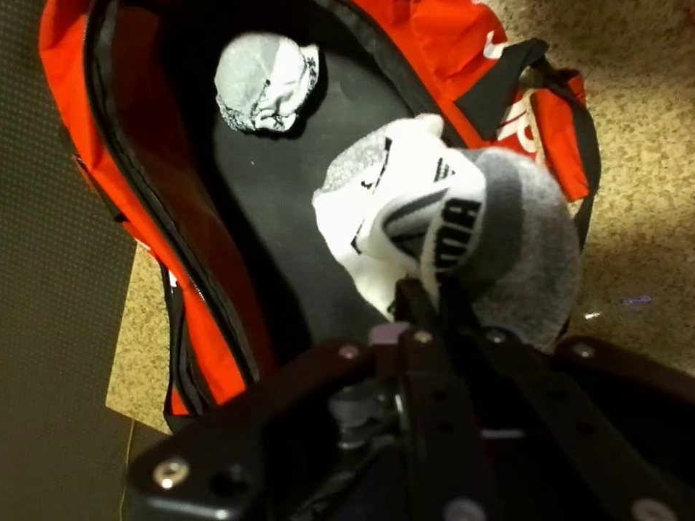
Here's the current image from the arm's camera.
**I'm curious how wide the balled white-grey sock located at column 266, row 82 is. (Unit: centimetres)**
8.6 centimetres

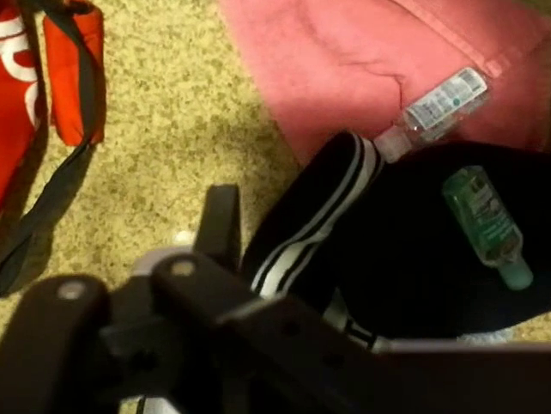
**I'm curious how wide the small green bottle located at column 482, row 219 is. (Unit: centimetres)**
3.9 centimetres

